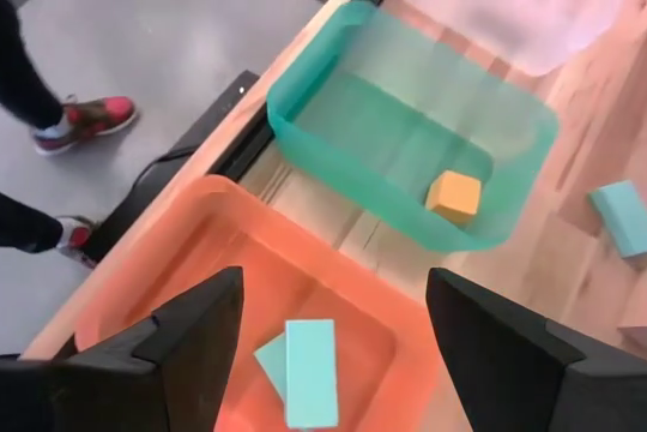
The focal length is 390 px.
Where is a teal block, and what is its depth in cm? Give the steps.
Location: (633, 228)
Edge pixels: (610, 185), (645, 252)
Apparent size = √((645 - 610)² + (252 - 185)²) = 76 px
Physical size ≈ 5.9 cm
Depth = focal length · physical size / apparent size = 390 · 5.9 / 76 = 30.3 cm
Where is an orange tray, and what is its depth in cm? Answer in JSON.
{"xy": [217, 232], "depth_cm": 29.7}
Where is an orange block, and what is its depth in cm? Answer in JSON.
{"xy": [454, 190], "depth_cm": 29.2}
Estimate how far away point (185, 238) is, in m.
0.27
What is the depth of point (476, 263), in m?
0.31
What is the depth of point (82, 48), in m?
1.35
